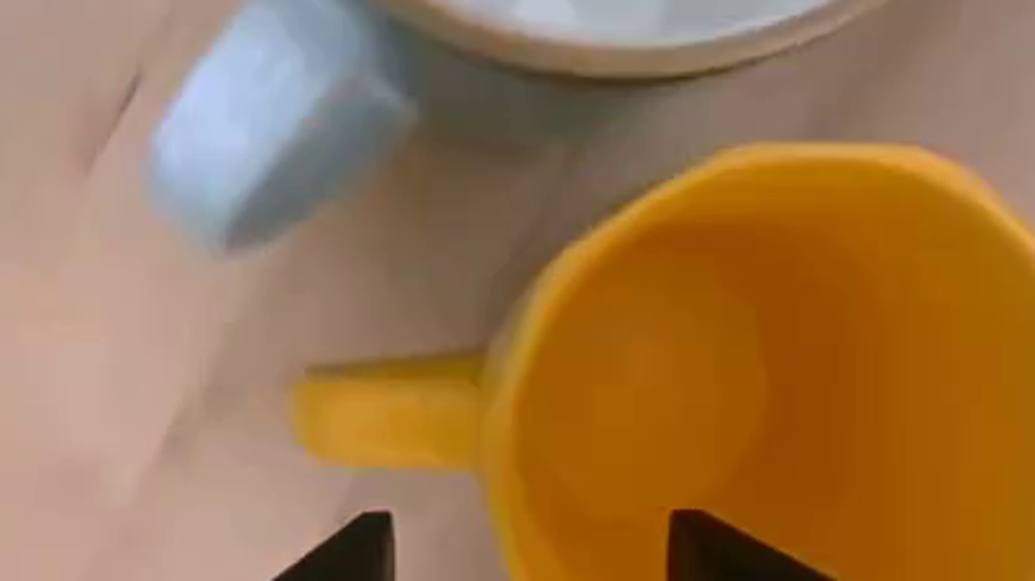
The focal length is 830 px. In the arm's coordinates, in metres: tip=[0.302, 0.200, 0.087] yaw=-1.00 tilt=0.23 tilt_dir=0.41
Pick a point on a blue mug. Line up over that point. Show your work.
Blue mug: at (505, 44)
Going straight down, the gripper lands at: (490, 423)
Error right in the picture ≈ -0.006 m
Error up in the picture ≈ 0.057 m
Picture right, in the arm's axes = (cos(yaw), sin(yaw)) = (cos(-1.00), sin(-1.00)) = (0.540, -0.841)
Picture up, in the arm's axes = (-sin(yaw), cos(yaw)) = (0.841, 0.540)
Move = error right × picture right + error up × picture up = -0.006 × (0.540, -0.841) + 0.057 × (0.841, 0.540) = (0.045, 0.036) m
Goal = tip + move = (0.302, 0.200) + (0.045, 0.036) = (0.347, 0.236) m
Length of the move = √(0.045² + 0.036²) = 0.058 m
Lined up before the move (within 0.02 m)? 0.058 ≥ 0.02, so no
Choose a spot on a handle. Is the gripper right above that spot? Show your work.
Handle: at (290, 113)
Going straight down, the gripper lands at: (490, 423)
Error right in the picture ≈ -0.030 m
Error up in the picture ≈ 0.053 m
Picture right, in the arm's axes = (cos(yaw), sin(yaw)) = (cos(-1.00), sin(-1.00)) = (0.540, -0.841)
Picture up, in the arm's axes = (-sin(yaw), cos(yaw)) = (0.841, 0.540)
Move = error right × picture right + error up × picture up = -0.030 × (0.540, -0.841) + 0.053 × (0.841, 0.540) = (0.028, 0.054) m
Goal = tip + move = (0.302, 0.200) + (0.028, 0.054) = (0.330, 0.254) m
Length of the move = √(0.028² + 0.054²) = 0.061 m
Lined up (within 0.02 m)? 0.061 ≥ 0.02, so no
